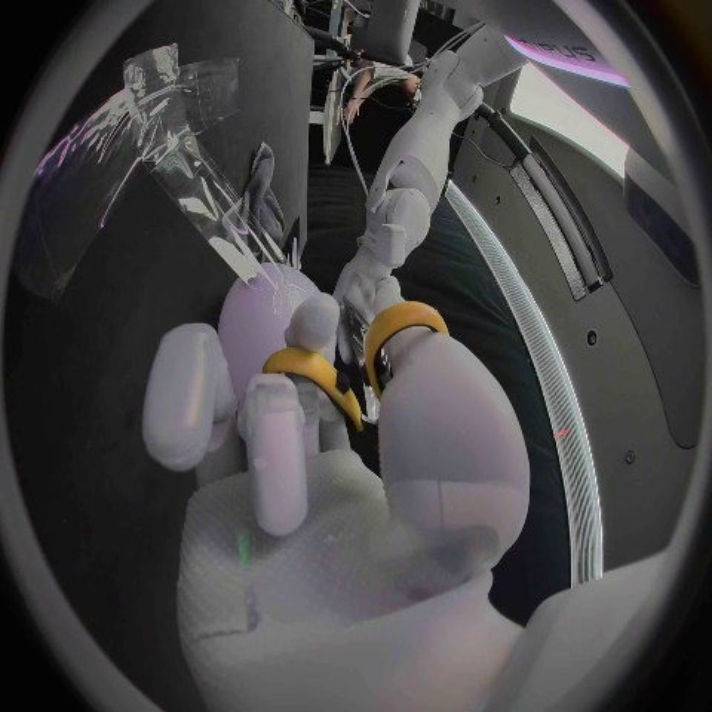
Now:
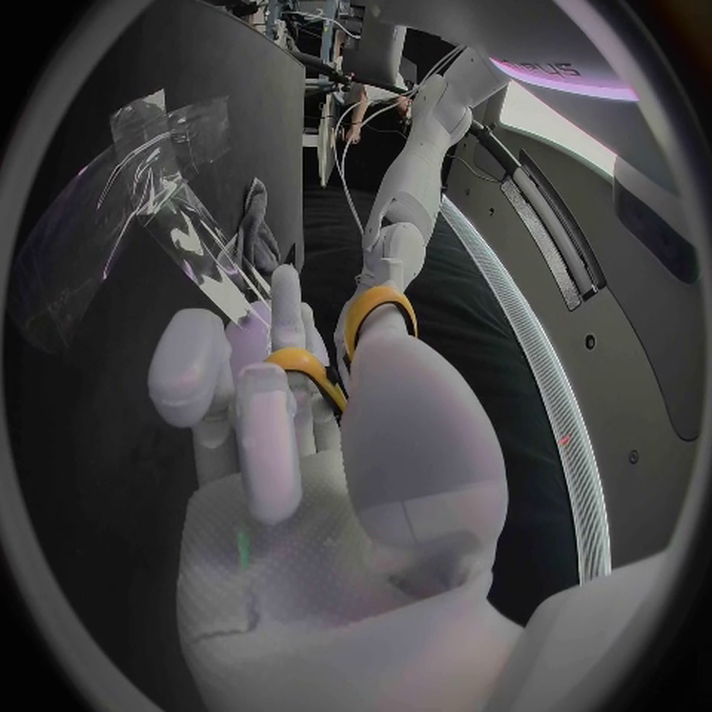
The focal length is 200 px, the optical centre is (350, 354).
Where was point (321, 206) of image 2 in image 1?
[325, 185]
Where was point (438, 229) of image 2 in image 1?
[443, 213]
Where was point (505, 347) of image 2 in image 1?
[506, 336]
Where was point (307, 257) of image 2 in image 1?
[310, 234]
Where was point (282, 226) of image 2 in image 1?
[287, 196]
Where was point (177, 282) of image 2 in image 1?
[182, 234]
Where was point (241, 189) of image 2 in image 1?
[247, 152]
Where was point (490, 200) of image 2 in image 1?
[497, 188]
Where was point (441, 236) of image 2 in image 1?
[446, 222]
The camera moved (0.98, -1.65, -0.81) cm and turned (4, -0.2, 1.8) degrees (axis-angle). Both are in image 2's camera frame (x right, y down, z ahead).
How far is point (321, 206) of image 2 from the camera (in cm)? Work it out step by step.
Match in image 1: (325, 185)
Lens distortion: too large to triangulate
Estimated depth ≈ 193.2 cm
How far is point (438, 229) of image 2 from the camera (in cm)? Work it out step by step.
Match in image 1: (443, 213)
Lens distortion: too large to triangulate
Estimated depth ≈ 204.4 cm
